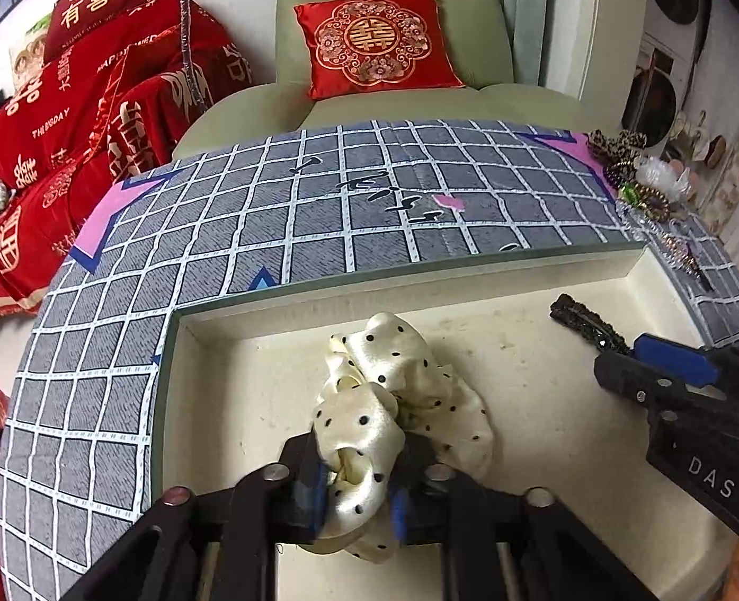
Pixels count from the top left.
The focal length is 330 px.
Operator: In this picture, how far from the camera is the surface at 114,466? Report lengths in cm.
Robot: 12.0 cm
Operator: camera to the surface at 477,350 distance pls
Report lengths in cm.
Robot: 15.3 cm
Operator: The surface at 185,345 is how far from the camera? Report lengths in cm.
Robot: 13.7 cm
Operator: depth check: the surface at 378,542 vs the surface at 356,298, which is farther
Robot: The surface at 356,298
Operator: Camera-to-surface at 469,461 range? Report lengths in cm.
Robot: 10.4 cm
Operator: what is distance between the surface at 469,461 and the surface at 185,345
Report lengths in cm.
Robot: 13.4 cm
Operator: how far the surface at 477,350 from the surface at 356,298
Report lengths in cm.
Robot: 6.4 cm
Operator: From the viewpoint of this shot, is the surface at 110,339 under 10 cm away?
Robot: No
